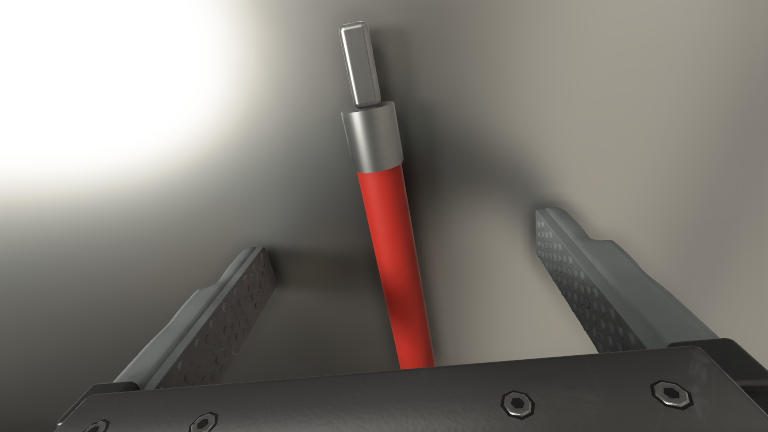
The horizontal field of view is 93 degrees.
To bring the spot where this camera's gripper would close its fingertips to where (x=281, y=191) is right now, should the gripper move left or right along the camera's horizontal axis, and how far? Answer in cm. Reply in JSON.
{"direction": "left", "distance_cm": 4.7}

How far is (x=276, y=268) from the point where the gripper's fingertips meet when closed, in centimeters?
5.5

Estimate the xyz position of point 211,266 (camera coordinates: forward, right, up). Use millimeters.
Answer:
(163, -77, -23)

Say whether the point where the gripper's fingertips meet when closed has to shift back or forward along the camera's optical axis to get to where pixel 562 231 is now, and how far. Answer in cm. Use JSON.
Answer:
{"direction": "back", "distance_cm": 3.0}

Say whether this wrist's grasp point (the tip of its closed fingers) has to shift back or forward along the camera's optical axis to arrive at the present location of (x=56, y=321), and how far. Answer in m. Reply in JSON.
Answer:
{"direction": "forward", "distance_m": 0.032}

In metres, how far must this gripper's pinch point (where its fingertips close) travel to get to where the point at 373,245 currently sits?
0.014

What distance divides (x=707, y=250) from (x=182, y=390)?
18.2 centimetres

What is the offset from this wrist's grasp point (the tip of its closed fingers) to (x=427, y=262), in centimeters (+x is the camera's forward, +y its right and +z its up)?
(0.2, 1.3, -0.6)

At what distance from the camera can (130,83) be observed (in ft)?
0.436

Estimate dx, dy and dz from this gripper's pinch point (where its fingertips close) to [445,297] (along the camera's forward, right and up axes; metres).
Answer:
(0.009, 0.022, -0.022)

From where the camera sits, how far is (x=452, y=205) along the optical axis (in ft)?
0.469

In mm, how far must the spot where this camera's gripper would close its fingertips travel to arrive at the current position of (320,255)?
33

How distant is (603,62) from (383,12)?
74 mm

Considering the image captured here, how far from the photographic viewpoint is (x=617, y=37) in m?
0.116

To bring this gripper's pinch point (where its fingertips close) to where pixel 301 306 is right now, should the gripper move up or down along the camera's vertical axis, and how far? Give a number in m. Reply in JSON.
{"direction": "down", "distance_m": 0.028}

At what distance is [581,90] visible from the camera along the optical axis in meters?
0.123

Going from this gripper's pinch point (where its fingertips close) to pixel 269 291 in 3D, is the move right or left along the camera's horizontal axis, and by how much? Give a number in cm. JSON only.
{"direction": "left", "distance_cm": 5.4}

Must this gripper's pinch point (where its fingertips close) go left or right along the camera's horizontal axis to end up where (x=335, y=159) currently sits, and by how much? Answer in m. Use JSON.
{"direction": "left", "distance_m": 0.024}

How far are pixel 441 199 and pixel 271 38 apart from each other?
0.083 m

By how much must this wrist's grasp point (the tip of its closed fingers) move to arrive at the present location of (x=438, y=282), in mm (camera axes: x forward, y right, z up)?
(6, 18, -15)
